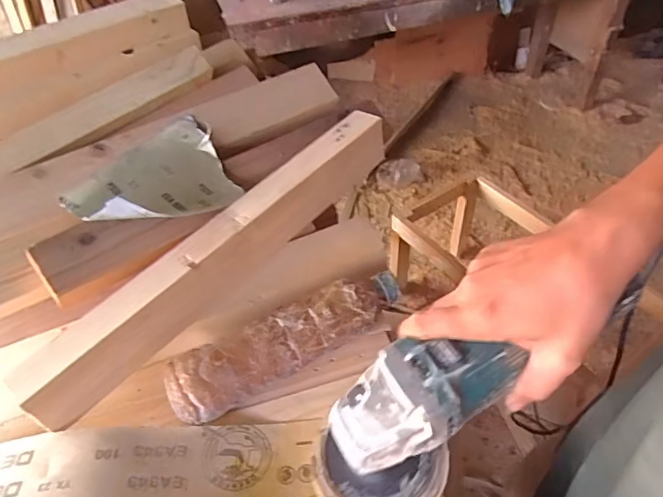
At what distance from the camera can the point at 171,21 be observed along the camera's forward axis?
66.1 centimetres

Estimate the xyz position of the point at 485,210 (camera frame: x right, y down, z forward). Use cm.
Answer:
(66.3, -16.4, 214.3)

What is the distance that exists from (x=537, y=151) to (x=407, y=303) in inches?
47.52

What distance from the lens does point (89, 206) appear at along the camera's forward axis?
47.2cm

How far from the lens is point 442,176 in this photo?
8.035 ft

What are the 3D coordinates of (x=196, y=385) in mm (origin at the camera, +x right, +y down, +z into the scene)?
(-109, 111, 404)

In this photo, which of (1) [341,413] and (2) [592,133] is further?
(2) [592,133]

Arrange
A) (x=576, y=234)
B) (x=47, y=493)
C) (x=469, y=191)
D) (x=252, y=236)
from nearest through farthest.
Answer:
(x=576, y=234) → (x=47, y=493) → (x=252, y=236) → (x=469, y=191)

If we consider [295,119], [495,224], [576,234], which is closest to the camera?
[576,234]

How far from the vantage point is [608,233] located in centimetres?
31.2

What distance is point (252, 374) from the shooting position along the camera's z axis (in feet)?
1.373

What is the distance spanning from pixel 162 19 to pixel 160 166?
0.261 metres

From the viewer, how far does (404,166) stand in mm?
2416

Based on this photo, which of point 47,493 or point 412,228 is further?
point 412,228

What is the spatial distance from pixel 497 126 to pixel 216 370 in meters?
2.584

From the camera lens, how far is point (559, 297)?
1.008 ft

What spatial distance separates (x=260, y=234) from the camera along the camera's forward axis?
0.495m

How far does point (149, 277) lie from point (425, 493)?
29.0cm

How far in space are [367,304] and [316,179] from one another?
0.152 metres

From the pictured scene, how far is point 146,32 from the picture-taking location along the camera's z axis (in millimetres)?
654

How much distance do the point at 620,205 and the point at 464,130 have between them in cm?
248.3

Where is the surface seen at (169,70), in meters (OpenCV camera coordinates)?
(-0.188, -0.206, 0.577)

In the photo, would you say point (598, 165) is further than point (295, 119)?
Yes
